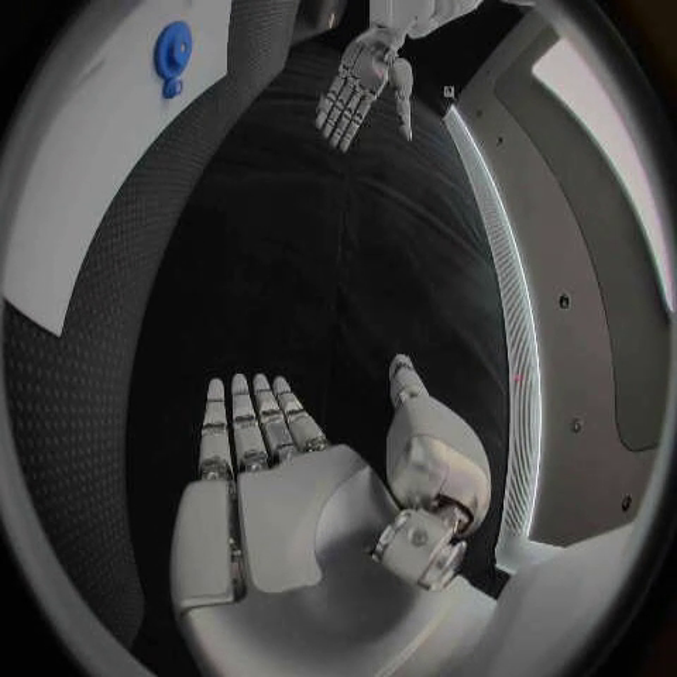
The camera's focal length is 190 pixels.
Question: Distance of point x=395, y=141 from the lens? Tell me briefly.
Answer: It's 41.8 in away.

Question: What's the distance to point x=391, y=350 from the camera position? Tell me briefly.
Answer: 26.3 in, roughly.

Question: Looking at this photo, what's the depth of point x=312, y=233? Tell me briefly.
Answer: Roughly 26.0 in.

